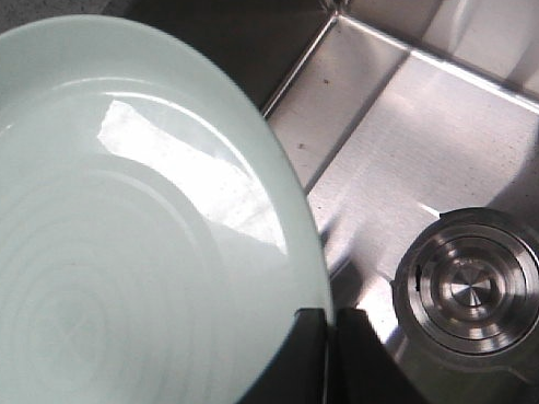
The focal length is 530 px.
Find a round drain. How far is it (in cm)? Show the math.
Position in the image: (476, 279)
Edge pixels: (411, 246), (538, 317)
Size in the image = sqrt((538 - 411)^2 + (317 - 246)^2) = 145 px
Actual size: about 11.3 cm
Distance = focal length * actual size / size in the image = 530 * 11.3 / 145 = 41.3 cm
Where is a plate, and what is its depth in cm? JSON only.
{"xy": [152, 249], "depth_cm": 15.5}
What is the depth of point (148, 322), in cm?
15.4
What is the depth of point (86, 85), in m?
0.166
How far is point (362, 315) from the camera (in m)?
0.121
